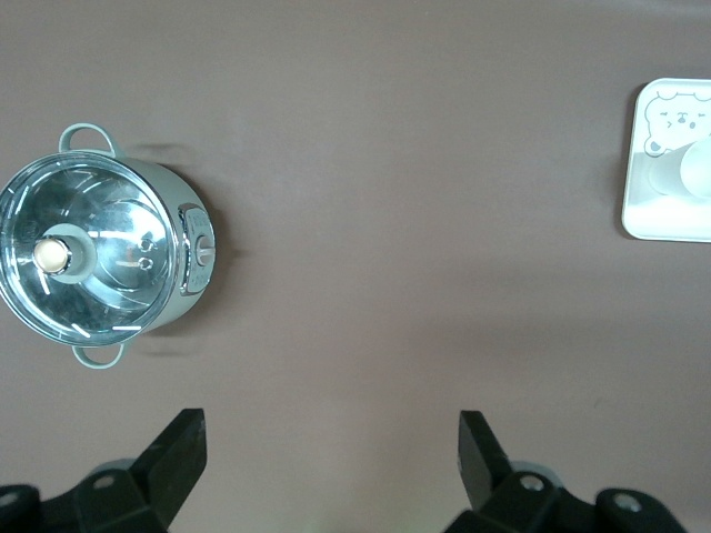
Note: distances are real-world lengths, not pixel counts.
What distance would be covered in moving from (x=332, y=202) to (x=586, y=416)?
20.00 inches

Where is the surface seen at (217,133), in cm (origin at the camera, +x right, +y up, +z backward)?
(-20.8, 20.2, -63.1)

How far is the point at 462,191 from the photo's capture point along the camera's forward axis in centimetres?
62.6

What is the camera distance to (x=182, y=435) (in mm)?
131

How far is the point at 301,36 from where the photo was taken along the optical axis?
609 millimetres

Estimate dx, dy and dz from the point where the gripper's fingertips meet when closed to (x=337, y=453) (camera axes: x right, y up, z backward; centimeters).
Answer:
(-2.5, -22.9, -52.1)

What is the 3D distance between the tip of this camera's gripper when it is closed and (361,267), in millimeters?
486

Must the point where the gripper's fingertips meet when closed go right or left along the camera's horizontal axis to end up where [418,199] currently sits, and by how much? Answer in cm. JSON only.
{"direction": "right", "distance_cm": 9.7}

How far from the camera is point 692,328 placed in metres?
0.635

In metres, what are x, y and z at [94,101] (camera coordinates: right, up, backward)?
(-0.391, 0.252, -0.632)

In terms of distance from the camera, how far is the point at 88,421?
69.7cm

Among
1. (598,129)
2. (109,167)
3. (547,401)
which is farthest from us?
(547,401)

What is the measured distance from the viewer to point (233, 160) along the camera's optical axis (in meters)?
0.634

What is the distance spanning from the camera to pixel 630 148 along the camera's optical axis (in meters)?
0.605

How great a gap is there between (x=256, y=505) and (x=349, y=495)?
15.6 centimetres

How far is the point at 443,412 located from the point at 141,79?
675 mm

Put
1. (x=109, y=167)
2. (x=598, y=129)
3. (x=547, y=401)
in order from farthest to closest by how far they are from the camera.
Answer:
1. (x=547, y=401)
2. (x=598, y=129)
3. (x=109, y=167)

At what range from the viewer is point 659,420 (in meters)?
0.655

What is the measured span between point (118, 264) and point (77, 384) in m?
0.268

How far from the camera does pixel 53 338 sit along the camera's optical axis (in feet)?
1.792

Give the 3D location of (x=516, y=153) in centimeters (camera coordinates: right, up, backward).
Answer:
(22.5, 16.9, -61.6)

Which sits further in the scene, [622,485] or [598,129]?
[622,485]

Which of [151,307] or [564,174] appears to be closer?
[151,307]

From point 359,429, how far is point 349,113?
1.575 ft

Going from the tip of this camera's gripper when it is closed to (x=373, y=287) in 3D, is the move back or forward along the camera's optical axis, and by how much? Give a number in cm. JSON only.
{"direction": "forward", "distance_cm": 48.4}

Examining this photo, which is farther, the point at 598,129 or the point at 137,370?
the point at 137,370

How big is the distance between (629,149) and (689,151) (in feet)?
0.267
